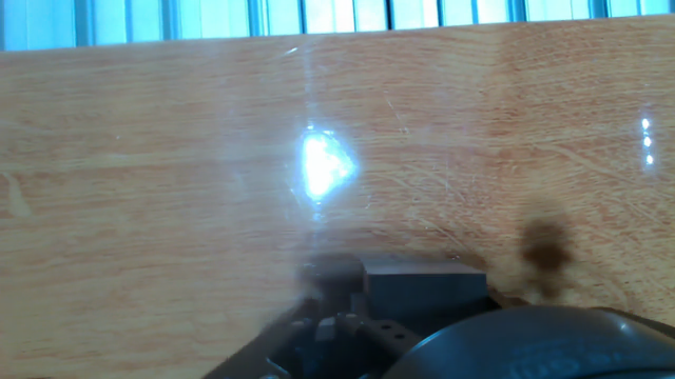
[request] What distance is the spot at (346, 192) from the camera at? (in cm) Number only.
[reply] 24.7
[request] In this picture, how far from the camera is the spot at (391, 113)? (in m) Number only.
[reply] 0.250
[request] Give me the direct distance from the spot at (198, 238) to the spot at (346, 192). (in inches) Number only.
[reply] 3.1
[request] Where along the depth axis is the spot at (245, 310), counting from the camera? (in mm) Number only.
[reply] 242
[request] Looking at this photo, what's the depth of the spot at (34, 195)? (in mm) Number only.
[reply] 241
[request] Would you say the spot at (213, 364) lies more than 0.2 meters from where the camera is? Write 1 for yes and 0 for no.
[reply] 1
